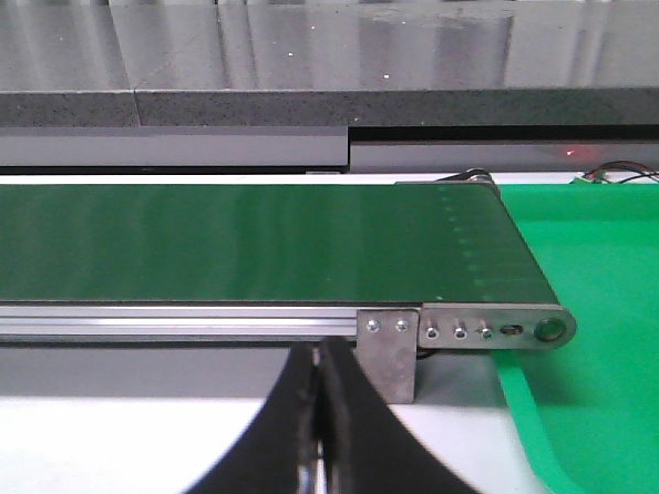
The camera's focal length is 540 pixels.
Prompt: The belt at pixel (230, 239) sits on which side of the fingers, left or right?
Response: Left

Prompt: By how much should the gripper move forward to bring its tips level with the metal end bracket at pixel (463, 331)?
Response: ~6.1 inches

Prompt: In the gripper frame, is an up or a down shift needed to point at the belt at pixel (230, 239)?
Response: Down

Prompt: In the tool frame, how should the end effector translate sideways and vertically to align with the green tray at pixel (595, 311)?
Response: Right by 7.6 inches and down by 4.6 inches

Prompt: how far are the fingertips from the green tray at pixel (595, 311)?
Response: ~13.2 inches

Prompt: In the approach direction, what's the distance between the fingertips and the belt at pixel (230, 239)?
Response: ~9.0 inches

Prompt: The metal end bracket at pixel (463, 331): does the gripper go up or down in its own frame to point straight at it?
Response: Down

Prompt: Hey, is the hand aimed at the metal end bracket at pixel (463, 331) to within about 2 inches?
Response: No

